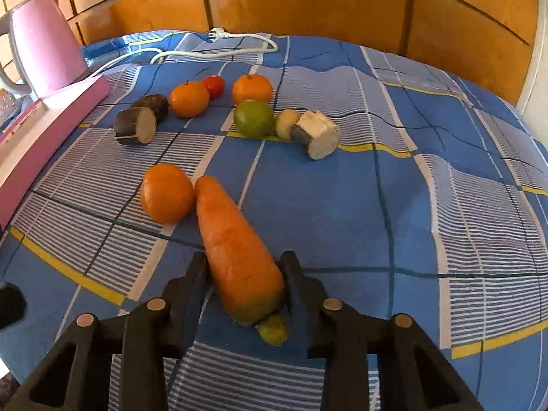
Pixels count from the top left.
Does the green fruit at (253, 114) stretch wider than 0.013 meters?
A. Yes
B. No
A

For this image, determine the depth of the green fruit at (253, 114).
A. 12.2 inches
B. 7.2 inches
B

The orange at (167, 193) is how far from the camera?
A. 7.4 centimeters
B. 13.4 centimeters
B

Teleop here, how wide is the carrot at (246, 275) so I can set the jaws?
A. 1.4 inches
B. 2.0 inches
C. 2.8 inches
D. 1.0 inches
D

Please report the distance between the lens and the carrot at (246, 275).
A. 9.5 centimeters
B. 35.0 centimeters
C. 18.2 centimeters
A

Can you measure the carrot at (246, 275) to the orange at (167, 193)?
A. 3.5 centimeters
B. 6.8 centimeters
B

